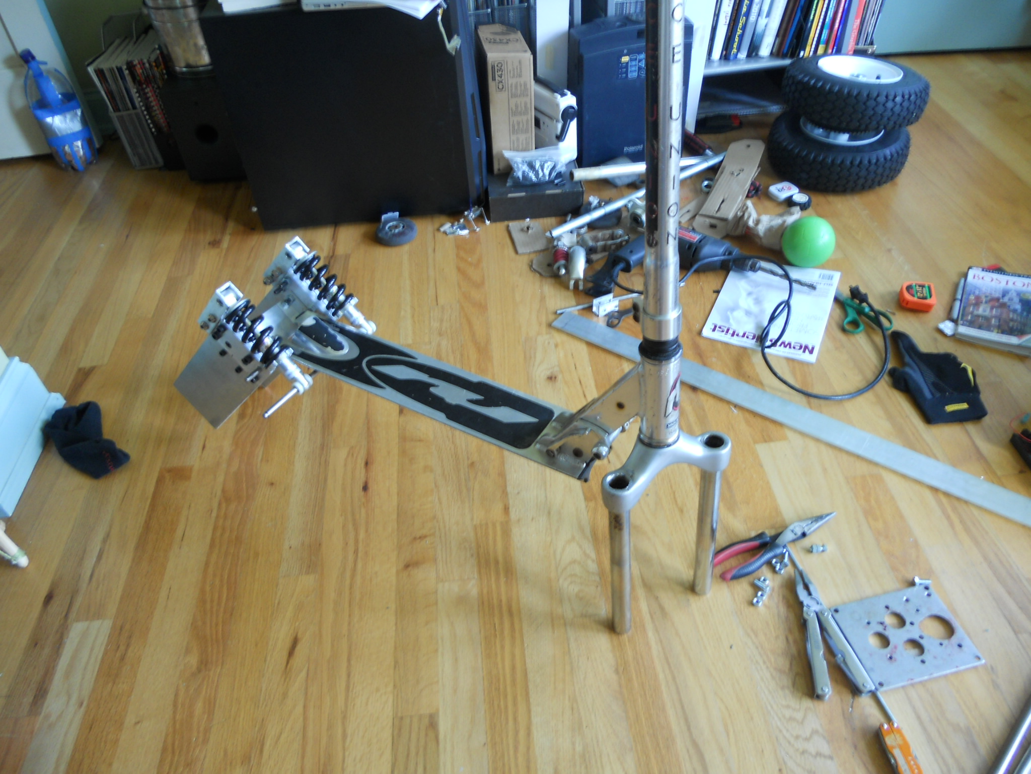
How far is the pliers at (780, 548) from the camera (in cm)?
111.7
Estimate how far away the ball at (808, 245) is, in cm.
159.8
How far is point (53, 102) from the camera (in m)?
1.990
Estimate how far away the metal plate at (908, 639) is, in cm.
103.4
